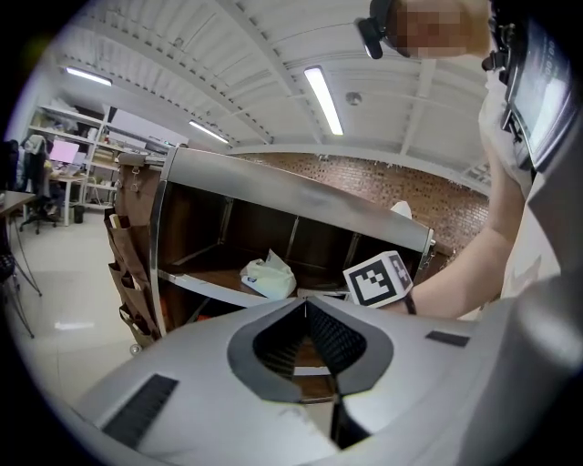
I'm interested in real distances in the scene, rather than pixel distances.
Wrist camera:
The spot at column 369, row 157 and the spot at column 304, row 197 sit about 266.8 cm from each other.
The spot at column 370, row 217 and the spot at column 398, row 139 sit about 269.8 cm from each other.
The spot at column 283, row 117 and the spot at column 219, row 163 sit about 279.0 cm from each other.
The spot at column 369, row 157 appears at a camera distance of 220.5 cm.
